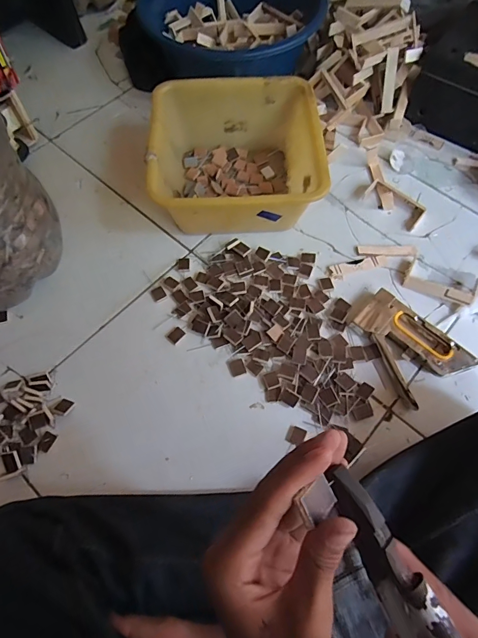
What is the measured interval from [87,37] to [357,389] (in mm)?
972

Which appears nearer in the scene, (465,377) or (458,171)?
(465,377)

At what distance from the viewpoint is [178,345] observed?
59.7 centimetres

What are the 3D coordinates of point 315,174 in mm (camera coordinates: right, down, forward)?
(116, -219, 603)

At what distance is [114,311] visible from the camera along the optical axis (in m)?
0.61

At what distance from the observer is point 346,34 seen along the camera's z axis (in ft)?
2.38

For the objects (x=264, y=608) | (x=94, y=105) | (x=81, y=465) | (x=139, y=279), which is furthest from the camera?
(x=94, y=105)

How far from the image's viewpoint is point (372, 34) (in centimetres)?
72.0

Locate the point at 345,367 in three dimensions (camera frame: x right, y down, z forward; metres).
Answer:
(0.154, 0.070, 0.576)

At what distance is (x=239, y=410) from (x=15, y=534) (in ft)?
0.95

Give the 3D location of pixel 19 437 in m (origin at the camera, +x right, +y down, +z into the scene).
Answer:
(-0.294, 0.159, 0.532)

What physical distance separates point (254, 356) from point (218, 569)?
0.38m

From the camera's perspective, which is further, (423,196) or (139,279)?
(423,196)

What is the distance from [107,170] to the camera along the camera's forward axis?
29.54 inches

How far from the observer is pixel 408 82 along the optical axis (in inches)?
29.32

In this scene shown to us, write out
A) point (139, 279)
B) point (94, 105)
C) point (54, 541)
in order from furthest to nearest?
1. point (94, 105)
2. point (139, 279)
3. point (54, 541)

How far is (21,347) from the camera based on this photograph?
1.952 ft

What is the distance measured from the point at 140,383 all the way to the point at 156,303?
12.9cm

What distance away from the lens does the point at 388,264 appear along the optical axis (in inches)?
26.04

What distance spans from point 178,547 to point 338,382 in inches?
11.50

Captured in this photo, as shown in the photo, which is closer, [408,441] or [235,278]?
[408,441]

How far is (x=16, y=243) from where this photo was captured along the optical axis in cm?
53.0

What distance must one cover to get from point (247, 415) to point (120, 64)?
2.669 ft
